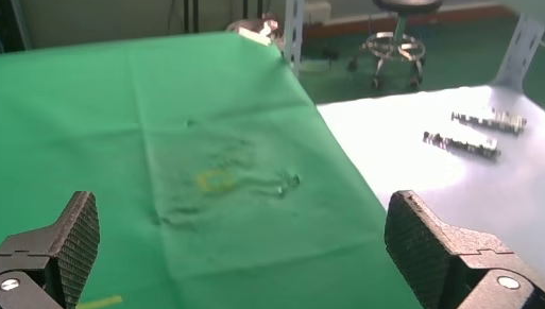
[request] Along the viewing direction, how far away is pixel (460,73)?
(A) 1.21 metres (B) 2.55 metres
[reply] (B) 2.55 metres
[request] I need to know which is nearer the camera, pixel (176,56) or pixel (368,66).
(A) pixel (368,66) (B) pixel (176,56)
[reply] (B) pixel (176,56)
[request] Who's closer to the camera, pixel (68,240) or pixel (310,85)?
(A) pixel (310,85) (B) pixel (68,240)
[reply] (B) pixel (68,240)
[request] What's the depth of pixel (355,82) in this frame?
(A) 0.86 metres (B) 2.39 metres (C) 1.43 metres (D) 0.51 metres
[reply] (B) 2.39 metres
